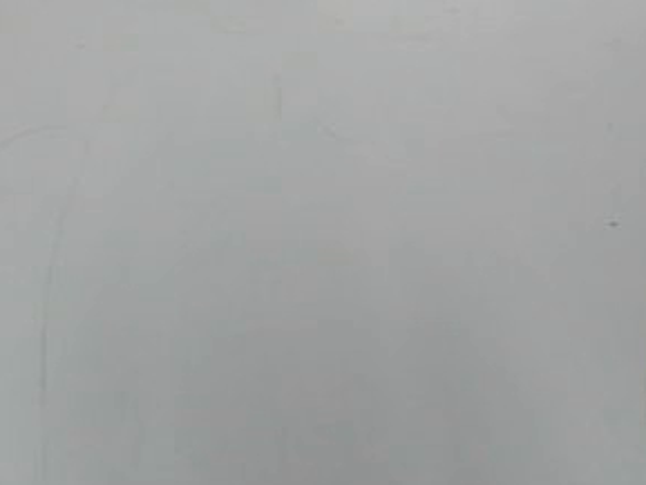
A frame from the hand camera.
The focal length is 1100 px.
> Camera-to-worktop at (202,293) range? Round it.
About 41cm from the camera.
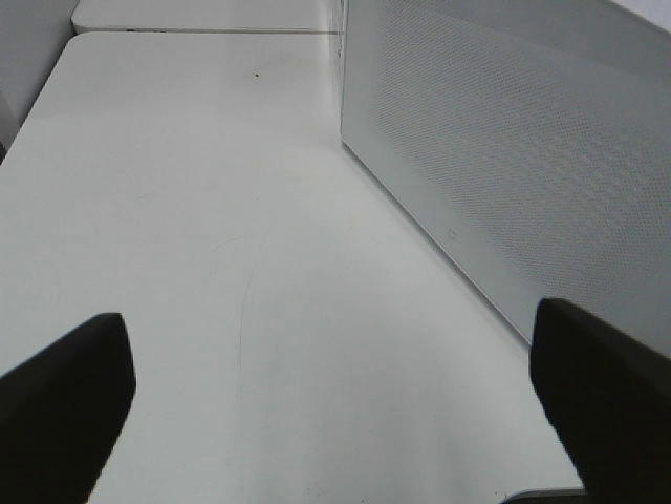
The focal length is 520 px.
> Camera-to-bare table at (211,231) range? Round it.
About 46cm from the camera.
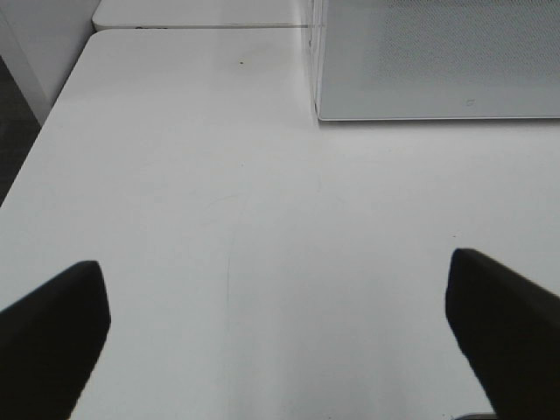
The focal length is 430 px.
> Camera-to-microwave at (437,61) range? Round it.
About 47cm from the camera.
